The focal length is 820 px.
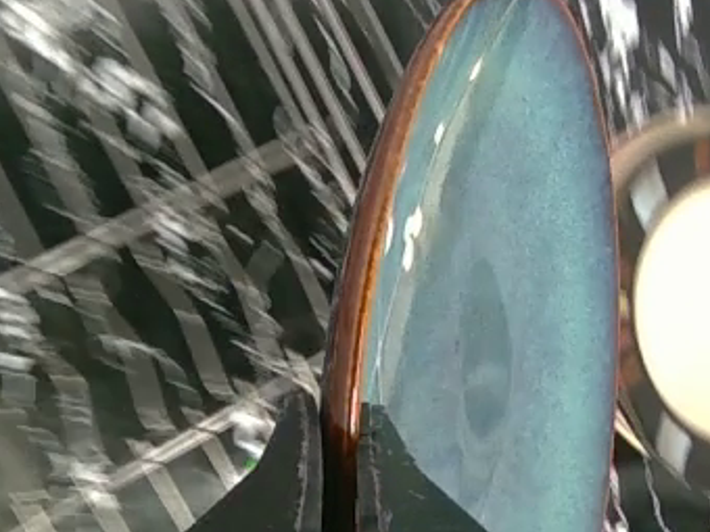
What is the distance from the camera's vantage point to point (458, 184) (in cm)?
18.5

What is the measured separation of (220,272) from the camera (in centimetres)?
44.4

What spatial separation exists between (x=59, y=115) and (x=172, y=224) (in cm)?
7.9

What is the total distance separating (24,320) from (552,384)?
0.956 feet

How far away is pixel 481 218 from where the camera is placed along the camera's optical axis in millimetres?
195

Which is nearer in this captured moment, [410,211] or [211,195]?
[410,211]

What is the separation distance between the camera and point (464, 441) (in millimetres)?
190

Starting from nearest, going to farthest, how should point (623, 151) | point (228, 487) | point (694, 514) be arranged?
1. point (228, 487)
2. point (623, 151)
3. point (694, 514)

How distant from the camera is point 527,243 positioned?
0.215 metres

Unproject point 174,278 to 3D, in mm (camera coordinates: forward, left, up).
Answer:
(436, 96, -7)

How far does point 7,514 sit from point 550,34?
350 mm

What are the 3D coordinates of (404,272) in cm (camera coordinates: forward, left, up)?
(16.5, -1.0, -0.1)

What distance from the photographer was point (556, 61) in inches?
8.43

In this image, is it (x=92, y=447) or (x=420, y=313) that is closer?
(x=420, y=313)

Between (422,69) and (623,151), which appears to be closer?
(422,69)

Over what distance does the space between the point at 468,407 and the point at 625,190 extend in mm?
288

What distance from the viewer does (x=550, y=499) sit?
22.1 centimetres

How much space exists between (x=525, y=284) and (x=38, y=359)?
11.41 inches

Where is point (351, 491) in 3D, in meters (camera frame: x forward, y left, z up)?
(0.119, 0.000, -0.034)

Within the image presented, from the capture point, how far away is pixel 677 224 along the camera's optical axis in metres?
0.468

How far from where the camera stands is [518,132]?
20.6 centimetres

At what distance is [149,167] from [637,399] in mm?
291

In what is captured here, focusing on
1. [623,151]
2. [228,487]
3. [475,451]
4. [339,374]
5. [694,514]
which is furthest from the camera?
[694,514]
